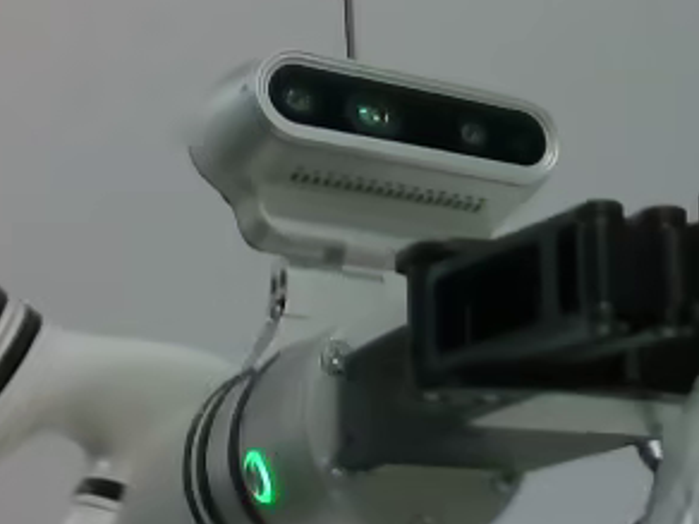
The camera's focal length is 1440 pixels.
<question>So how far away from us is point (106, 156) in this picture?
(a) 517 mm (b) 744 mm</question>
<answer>b</answer>
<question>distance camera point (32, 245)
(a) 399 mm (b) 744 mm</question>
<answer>b</answer>
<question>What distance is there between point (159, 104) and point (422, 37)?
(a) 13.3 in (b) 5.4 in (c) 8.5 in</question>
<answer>b</answer>
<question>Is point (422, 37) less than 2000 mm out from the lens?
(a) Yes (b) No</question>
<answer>a</answer>
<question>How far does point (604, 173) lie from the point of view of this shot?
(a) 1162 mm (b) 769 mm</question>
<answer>b</answer>
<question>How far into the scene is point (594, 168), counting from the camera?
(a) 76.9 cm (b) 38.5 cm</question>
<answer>a</answer>
